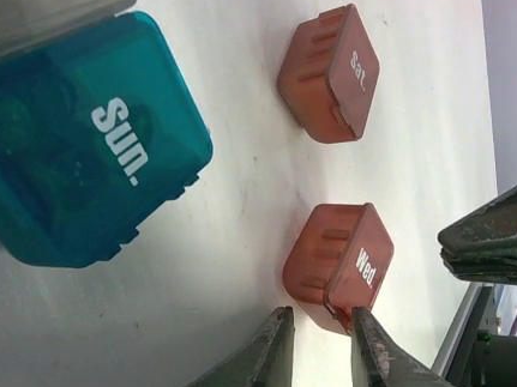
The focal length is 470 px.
Input: Estimate the left/right move needed to align the gripper with the teal container at <70, 138>. Answer in millimetres. No need to be exact. Answer in JSON. Count right as positive.
Output: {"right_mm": -34}
Input: What's the distance from my viewpoint to the teal container at <70, 138> in millimetres? No need to be exact. Answer in JSON.
Output: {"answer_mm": 66}
